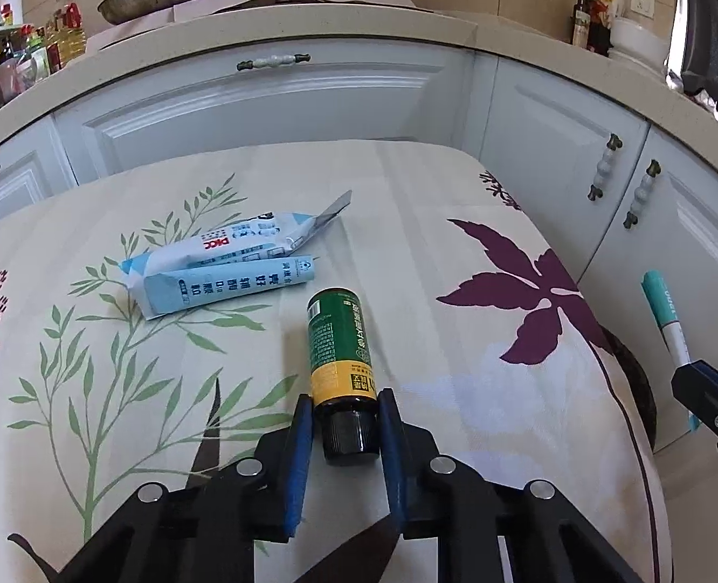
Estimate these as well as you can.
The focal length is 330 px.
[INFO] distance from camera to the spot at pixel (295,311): 6.3 in
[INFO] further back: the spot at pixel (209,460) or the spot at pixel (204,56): the spot at pixel (204,56)
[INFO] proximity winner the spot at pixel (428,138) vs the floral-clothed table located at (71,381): the floral-clothed table located at (71,381)
